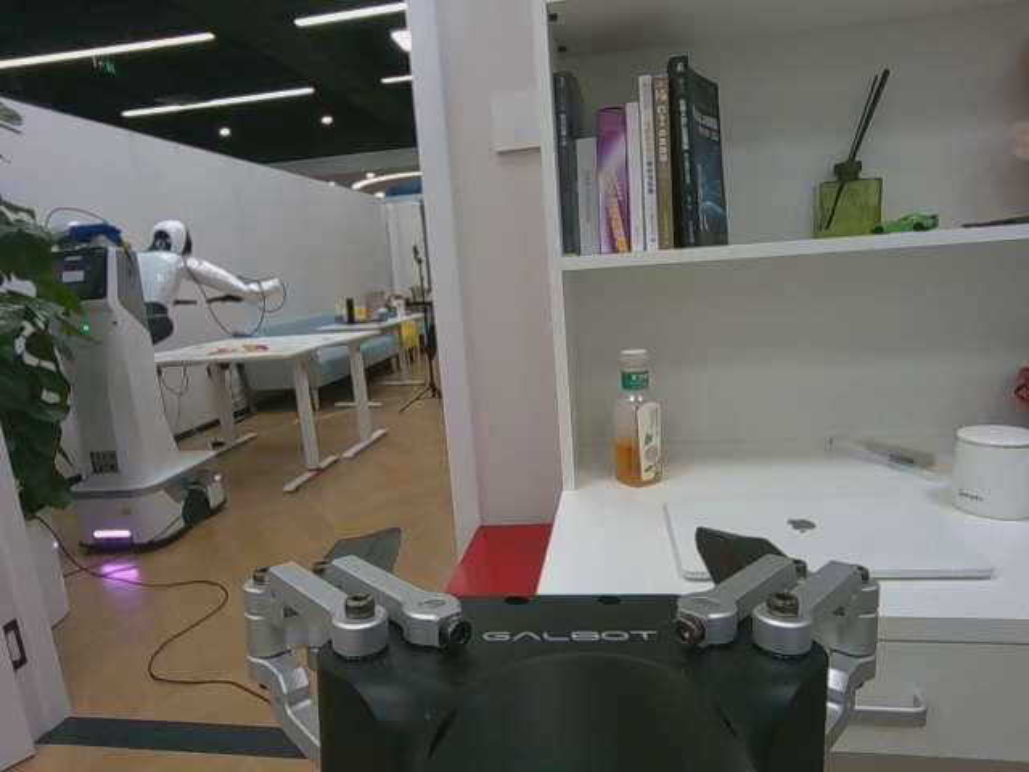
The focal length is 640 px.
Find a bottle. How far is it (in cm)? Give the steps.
Pixel: (637, 414)
Endpoints: (638, 349), (638, 486)
Apparent size = 486 − 349 = 137 px
Actual size ≈ 20.2 cm
Depth = focal length × actual size ÷ apparent size = 640 × 20.2 ÷ 137 = 94.4 cm
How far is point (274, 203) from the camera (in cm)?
549.9
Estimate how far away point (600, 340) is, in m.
1.13
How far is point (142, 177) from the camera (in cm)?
422.2
